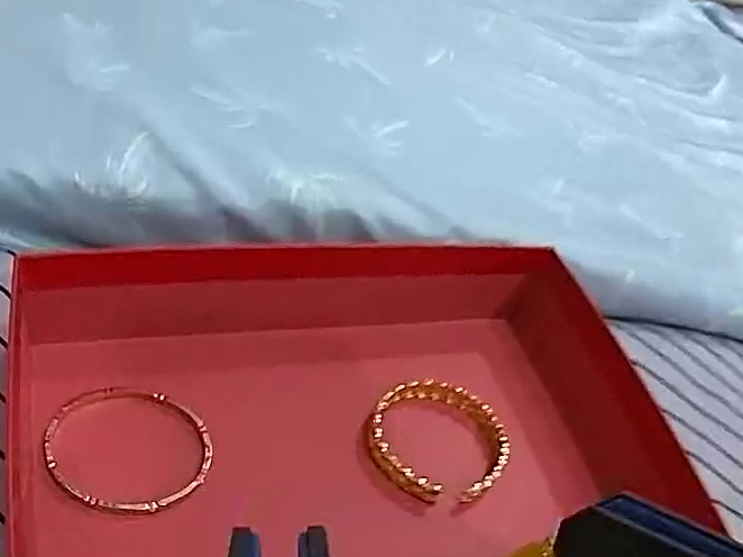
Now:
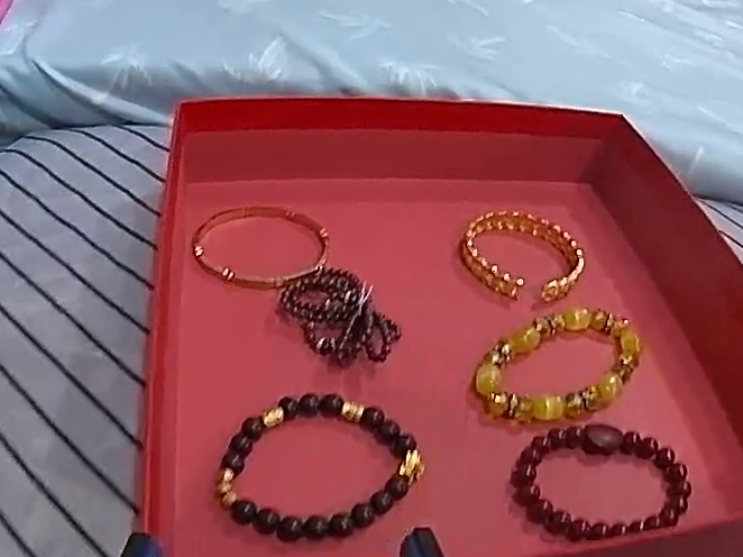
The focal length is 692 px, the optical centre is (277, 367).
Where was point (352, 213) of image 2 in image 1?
[234, 387]
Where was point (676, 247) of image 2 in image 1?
[612, 423]
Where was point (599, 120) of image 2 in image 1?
[527, 256]
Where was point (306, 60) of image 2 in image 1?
[176, 166]
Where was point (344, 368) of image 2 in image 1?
out of view
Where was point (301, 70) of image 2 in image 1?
[170, 182]
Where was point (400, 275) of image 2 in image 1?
[294, 480]
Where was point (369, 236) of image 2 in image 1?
[255, 422]
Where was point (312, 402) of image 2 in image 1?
out of view
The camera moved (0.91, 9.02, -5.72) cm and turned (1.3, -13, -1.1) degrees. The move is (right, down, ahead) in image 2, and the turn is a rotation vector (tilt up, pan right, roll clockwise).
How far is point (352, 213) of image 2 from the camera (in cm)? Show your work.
In image 1: (234, 387)
Lens distortion: small
With the camera's turn undone = (234, 387) rotated by (-1.3, 13, 1.1) degrees = (392, 404)
Disparity in y = 404 - 213 = 191 px
Pixels from centre = 404 - 367 = 37 px
Depth = (focal length * move down - pixels from centre * move ahead) / disparity = (692 * 9.02 - 37 * (-5.72)) / 191 = (6241.84 - (-211.64)) / 191 = 6453.48 / 191 = 33.8 cm
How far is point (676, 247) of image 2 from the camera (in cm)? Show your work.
In image 1: (612, 423)
Lens distortion: too large to triangulate
Estimated depth ~ 28.8 cm
